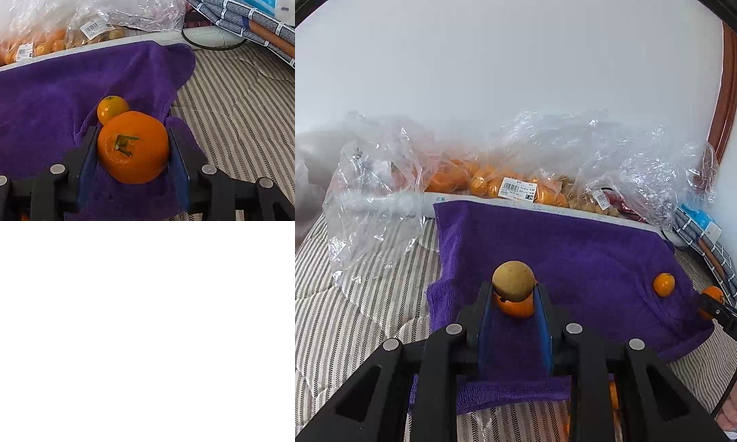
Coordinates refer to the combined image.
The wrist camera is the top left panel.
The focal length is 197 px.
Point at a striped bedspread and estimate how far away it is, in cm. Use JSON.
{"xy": [256, 120], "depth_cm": 17.2}
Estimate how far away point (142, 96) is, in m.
0.216
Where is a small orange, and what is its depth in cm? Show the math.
Location: (112, 108)
Edges: (96, 116), (124, 99)
Size in the image = √((124 - 96)² + (116 - 99)²) = 33 px
True size ≈ 3.2 cm
Depth = focal length × true size / size in the image = 197 × 3.2 / 33 = 19.1 cm
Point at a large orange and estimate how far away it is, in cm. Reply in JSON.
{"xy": [133, 147], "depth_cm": 9.4}
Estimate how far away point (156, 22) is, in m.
0.269
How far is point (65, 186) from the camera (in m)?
0.069
